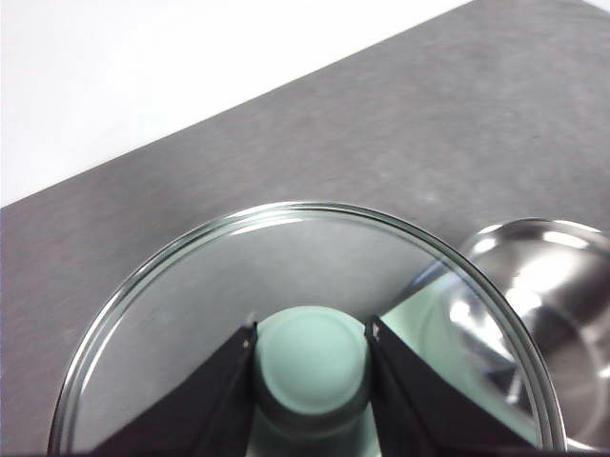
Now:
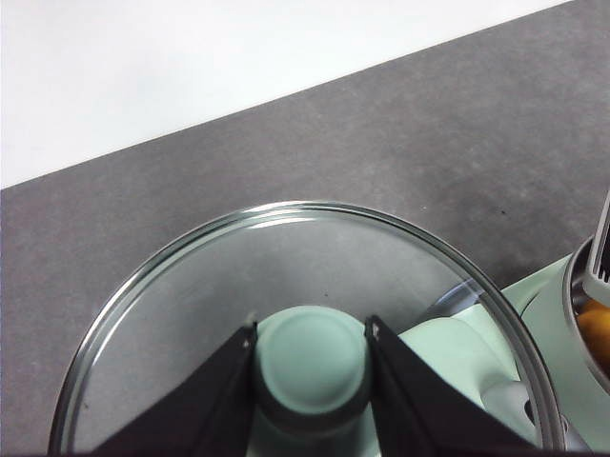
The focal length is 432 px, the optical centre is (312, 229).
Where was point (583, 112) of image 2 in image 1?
[482, 111]
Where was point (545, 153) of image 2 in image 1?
[449, 155]
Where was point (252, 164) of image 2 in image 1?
[158, 200]
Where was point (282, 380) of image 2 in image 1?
moved
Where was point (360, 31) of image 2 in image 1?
[257, 55]
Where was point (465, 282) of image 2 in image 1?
moved
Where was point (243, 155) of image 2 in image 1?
[148, 192]
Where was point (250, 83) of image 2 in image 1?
[148, 117]
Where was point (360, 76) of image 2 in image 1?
[266, 98]
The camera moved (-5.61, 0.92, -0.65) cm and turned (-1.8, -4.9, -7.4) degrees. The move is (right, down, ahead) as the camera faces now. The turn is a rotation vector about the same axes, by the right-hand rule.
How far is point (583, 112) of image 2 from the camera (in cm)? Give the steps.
Same point in image 1: (482, 111)
Lens distortion: small
With the camera's turn undone = (482, 111) rotated by (1.8, 4.9, 7.4) degrees = (544, 118)
Shift in x = 544 − 583 = -39 px
Pixels from centre = 544 − 312 = 232 px
Depth = (focal length × move right − pixels from centre × move ahead) ÷ shift = (432 × (-5.61) − 232 × (-0.65)) ÷ (-39) = (-2423.52 − (-150.8)) ÷ (-39) = -2272.72 ÷ (-39) = 58.3 cm
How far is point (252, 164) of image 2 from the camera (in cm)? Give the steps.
Same point in image 1: (158, 200)
Lens distortion: small
With the camera's turn undone = (158, 200) rotated by (1.8, 4.9, 7.4) degrees = (204, 170)
Shift in x = 204 − 252 = -48 px
Pixels from centre = 204 − 312 = -108 px
Depth = (focal length × move right − pixels from centre × move ahead) ÷ shift = (432 × (-5.61) − (-108) × (-0.65)) ÷ (-48) = (-2423.52 − 70.2) ÷ (-48) = -2493.72 ÷ (-48) = 52.0 cm
